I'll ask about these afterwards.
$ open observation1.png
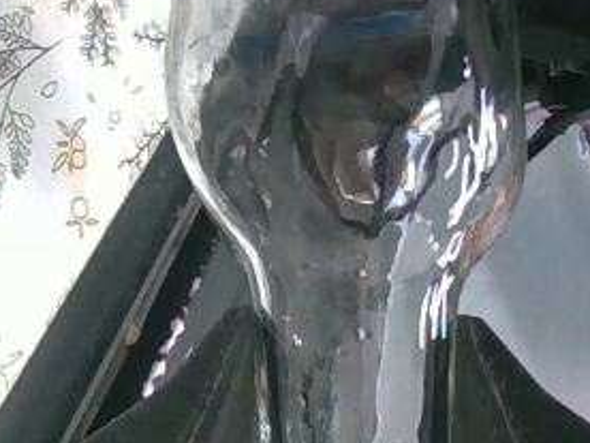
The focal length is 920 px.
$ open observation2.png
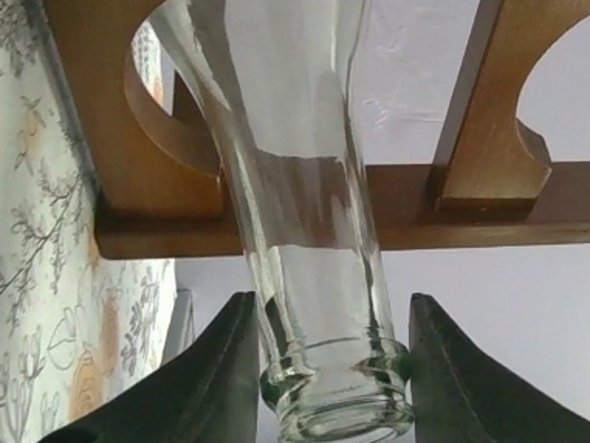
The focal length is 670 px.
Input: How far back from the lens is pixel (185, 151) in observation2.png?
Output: 0.216 meters
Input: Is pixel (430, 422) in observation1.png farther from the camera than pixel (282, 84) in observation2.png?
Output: nope
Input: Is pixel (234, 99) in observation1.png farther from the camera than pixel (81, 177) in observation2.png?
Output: nope
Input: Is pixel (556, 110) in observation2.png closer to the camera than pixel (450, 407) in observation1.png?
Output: nope
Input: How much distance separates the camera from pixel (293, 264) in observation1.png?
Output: 0.126 meters
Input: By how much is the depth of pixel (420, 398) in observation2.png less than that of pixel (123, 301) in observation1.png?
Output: 0.132 meters
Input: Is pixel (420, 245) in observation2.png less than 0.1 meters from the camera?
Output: nope
